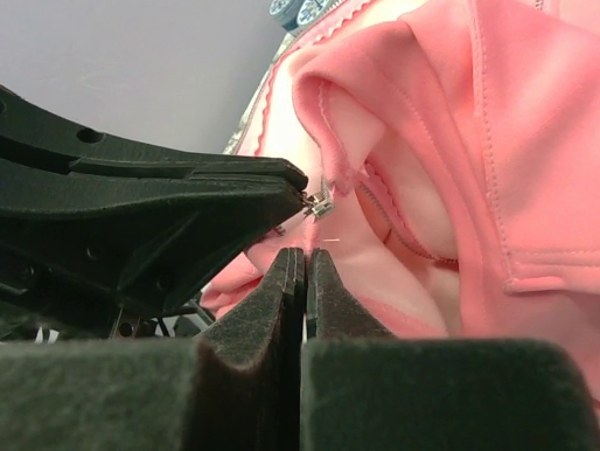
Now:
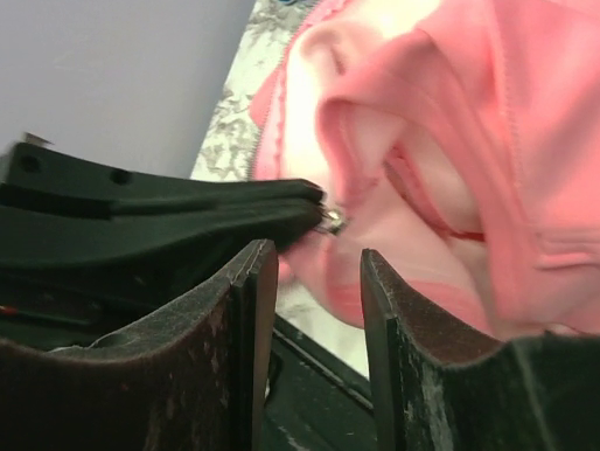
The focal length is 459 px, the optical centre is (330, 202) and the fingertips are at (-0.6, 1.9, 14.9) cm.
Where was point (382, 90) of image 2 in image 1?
[361, 76]
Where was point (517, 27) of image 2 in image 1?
[499, 28]
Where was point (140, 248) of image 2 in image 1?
[91, 207]
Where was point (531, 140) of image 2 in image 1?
[506, 146]
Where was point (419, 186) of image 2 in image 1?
[396, 205]
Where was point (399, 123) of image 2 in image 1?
[378, 126]
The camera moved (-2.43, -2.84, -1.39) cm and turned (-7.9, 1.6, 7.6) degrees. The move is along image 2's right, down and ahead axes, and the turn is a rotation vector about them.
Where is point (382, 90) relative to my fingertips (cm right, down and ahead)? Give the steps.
Match in image 1: (361, 76)
Lens distortion: small
With the camera's turn undone = (361, 76) rotated by (7.9, -1.6, -7.6) degrees = (327, 3)
Disparity in y = 3 - 90 = -87 px
Pixels from centre = 3 - 202 = -199 px
Depth = (focal length · move down - pixels from centre · move ahead) / disparity = (459 · (-2.84) - (-199) · (-1.39)) / (-87) = (-1303.56 - 276.61) / (-87) = -1580.17 / (-87) = 18.2 cm
Right of the camera = (x - centre x) · depth / focal length = (382 - 330) · 18.2 / 459 = 2.1 cm
Down from the camera = (y - centre y) · depth / focal length = (90 - 202) · 18.2 / 459 = -4.4 cm
From the fingertips = (right, down, depth) - fingertips = (2.1, -4.4, 18.2) - (-0.6, 1.9, 14.9) = (2.7, -6.3, 3.3) cm
Between the fingers? no
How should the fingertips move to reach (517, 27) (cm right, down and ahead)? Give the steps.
Match in image 1: (499, 28)
Lens distortion: small
With the camera's turn undone = (499, 28) rotated by (7.9, -1.6, -7.6) degrees = (465, -69)
Disparity in y = -69 - 27 = -96 px
Pixels from centre = -69 - 202 = -271 px
Depth = (focal length · move down - pixels from centre · move ahead) / disparity = (459 · (-2.84) - (-271) · (-1.39)) / (-96) = (-1303.56 - 376.69) / (-96) = -1680.25 / (-96) = 17.5 cm
Right of the camera = (x - centre x) · depth / focal length = (517 - 330) · 17.5 / 459 = 7.1 cm
Down from the camera = (y - centre y) · depth / focal length = (27 - 202) · 17.5 / 459 = -6.7 cm
From the fingertips = (right, down, depth) - fingertips = (7.1, -6.7, 17.5) - (-0.6, 1.9, 14.9) = (7.7, -8.6, 2.6) cm
Between the fingers? no
